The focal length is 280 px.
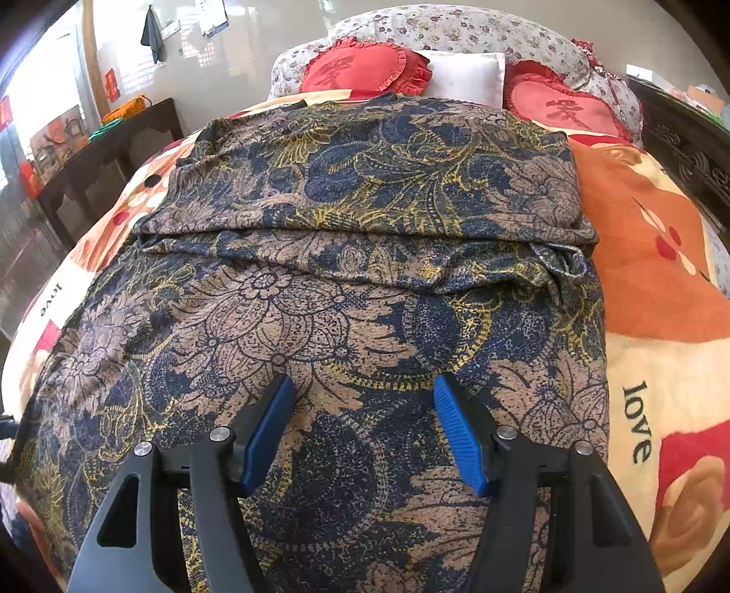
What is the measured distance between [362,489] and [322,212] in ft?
0.503

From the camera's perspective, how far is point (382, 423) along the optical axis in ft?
0.343

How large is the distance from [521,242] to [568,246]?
28 millimetres

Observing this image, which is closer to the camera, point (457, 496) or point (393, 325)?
point (457, 496)

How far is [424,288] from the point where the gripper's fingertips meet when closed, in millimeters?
54

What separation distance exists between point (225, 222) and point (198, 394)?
13.4 centimetres

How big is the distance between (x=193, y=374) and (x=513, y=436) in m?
0.143

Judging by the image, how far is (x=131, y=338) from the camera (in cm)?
14.1

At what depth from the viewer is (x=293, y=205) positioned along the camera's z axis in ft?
0.603

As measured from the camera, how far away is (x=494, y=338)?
11.8cm

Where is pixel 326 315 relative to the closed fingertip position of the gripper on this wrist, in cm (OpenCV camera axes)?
(-1.9, -3.2, 0.9)

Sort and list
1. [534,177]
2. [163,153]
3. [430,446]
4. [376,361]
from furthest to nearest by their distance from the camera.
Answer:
[163,153] > [534,177] > [376,361] > [430,446]

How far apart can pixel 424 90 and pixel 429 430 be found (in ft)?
2.406

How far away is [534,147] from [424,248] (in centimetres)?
16.9

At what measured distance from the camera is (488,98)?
0.531 m

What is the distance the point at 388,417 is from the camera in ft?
0.347

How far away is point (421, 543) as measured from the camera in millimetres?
71

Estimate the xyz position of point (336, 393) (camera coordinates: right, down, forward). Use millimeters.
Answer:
(-12, 36, 114)

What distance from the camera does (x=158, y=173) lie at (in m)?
0.312

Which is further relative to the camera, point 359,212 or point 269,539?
point 359,212

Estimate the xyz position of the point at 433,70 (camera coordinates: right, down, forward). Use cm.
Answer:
(18.0, -61.2, 51.7)

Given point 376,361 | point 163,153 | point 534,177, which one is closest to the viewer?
point 376,361

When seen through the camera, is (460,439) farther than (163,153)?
No

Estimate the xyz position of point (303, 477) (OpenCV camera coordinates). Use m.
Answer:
(-0.024, 0.066, 0.093)

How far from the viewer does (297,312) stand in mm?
141

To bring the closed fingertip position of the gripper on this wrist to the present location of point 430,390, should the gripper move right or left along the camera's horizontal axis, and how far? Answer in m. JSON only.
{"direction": "right", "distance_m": 0.027}

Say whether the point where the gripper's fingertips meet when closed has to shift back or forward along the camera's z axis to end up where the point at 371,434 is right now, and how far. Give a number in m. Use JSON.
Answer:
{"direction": "back", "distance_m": 0.027}
